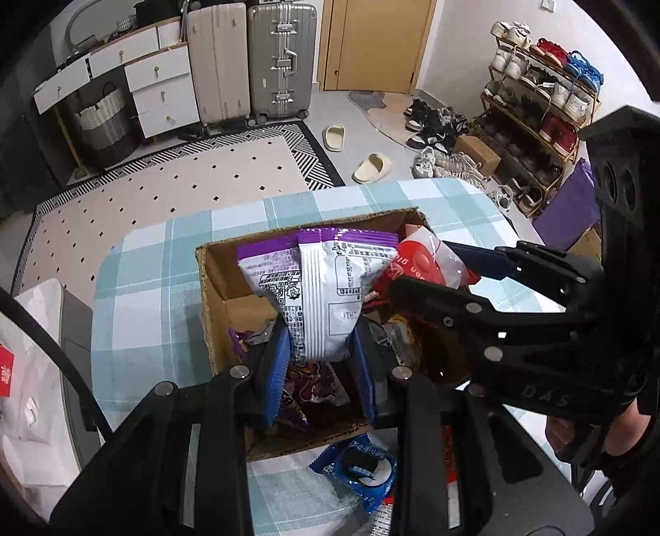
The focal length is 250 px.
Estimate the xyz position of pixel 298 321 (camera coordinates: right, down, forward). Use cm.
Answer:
(-1.0, 2.5, 10.3)

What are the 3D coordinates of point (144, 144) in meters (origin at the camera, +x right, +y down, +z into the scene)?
(-1.129, -0.728, 1.188)

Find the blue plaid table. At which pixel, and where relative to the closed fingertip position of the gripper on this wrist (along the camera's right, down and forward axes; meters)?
(156, 297), offset (-0.200, 0.010, 0.126)

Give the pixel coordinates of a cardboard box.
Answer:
(215, 288)

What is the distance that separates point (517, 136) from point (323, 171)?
1.28 m

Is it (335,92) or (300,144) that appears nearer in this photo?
(300,144)

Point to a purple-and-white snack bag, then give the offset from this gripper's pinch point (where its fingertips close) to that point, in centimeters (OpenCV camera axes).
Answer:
[317, 284], offset (-0.2, -2.5, -2.6)

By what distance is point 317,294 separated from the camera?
10.4 centimetres

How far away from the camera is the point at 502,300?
296mm

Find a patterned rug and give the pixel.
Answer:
(185, 173)

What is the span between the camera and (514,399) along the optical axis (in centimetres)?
5.9

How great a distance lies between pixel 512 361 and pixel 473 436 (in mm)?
32

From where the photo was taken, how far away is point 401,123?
1538 millimetres

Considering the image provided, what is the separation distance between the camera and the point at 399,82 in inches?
75.34

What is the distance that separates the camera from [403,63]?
1.75 metres

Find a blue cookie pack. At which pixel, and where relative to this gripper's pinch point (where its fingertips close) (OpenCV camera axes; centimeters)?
(363, 466), offset (3.5, 14.2, 3.3)

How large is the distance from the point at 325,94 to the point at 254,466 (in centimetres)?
217.0

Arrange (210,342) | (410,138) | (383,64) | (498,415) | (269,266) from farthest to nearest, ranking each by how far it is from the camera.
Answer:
(383,64), (410,138), (210,342), (269,266), (498,415)

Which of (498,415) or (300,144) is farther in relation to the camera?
(300,144)

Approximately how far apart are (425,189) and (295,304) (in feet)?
1.27

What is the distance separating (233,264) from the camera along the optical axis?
0.682 feet

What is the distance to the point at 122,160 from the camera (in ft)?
3.63

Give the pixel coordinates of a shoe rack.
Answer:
(536, 115)
